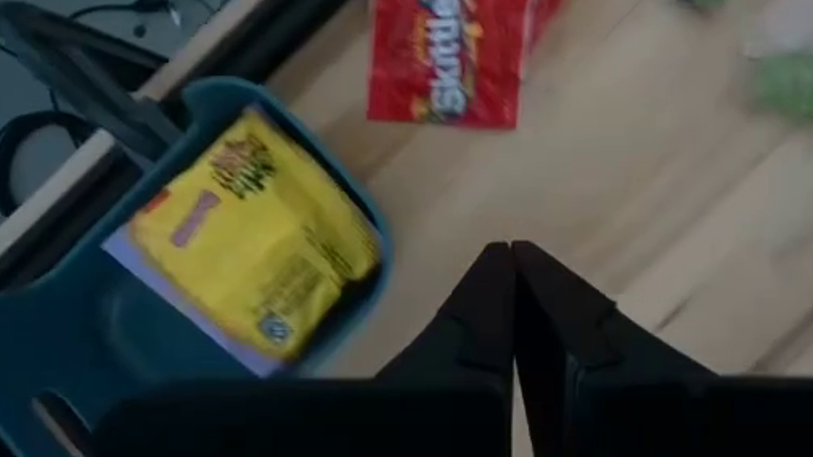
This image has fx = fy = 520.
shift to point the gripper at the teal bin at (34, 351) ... left 0.180 m, then down 0.082 m
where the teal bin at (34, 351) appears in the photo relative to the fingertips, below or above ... below
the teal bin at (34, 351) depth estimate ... 0.208 m
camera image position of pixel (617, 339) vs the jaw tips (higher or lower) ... lower
